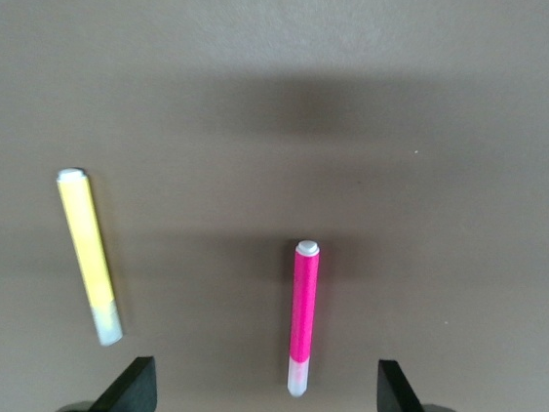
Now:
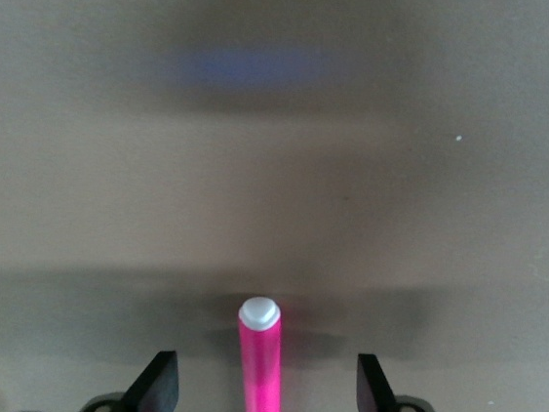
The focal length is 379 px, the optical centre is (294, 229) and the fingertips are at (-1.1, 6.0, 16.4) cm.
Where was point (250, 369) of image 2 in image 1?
[299, 284]
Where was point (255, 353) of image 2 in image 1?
[303, 273]
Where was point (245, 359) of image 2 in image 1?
[296, 278]
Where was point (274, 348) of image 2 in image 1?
[315, 269]
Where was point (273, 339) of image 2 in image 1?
[315, 264]
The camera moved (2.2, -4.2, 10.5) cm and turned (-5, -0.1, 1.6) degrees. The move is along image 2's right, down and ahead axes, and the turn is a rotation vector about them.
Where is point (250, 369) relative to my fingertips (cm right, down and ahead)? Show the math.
In image 1: (299, 284)
Lens distortion: small
Without the rotation = (299, 284) rotated by (5, 0.1, -1.6) degrees = (301, 250)
Shift in y = 250 - 369 = -119 px
Pixels from centre = 250 - 229 = 21 px
Depth = (focal length × move down - pixels from centre × move ahead) / shift = (379 × (-4.2) - 21 × 10.5) / (-119) = (-1591.8 - 220.5) / (-119) = -1812.3 / (-119) = 15.2 cm
Right of the camera = (x - centre x) × depth / focal length = (250 - 294) × 15.2 / 379 = -1.8 cm
Down from the camera = (y - centre y) × depth / focal length = (369 - 229) × 15.2 / 379 = 5.6 cm
From the fingertips = (right, down, depth) - fingertips = (-1.8, 5.6, 15.2) - (-1.1, 6.0, 16.4) = (-0.7, -0.4, -1.2) cm
Would the fingertips close on that exact spot? yes
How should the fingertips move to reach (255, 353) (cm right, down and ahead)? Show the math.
In image 1: (303, 273)
Lens distortion: small
Without the rotation = (303, 273) rotated by (5, 0.1, -1.6) degrees = (304, 239)
Shift in y = 239 - 353 = -114 px
Pixels from centre = 239 - 229 = 10 px
Depth = (focal length × move down - pixels from centre × move ahead) / shift = (379 × (-4.2) - 10 × 10.5) / (-114) = (-1591.8 - 105) / (-114) = -1696.8 / (-114) = 14.9 cm
Right of the camera = (x - centre x) × depth / focal length = (255 - 294) × 14.9 / 379 = -1.5 cm
Down from the camera = (y - centre y) × depth / focal length = (353 - 229) × 14.9 / 379 = 4.9 cm
From the fingertips = (right, down, depth) - fingertips = (-1.5, 4.9, 14.9) - (-1.1, 6.0, 16.4) = (-0.4, -1.1, -1.5) cm
Would the fingertips close on that exact spot? maybe
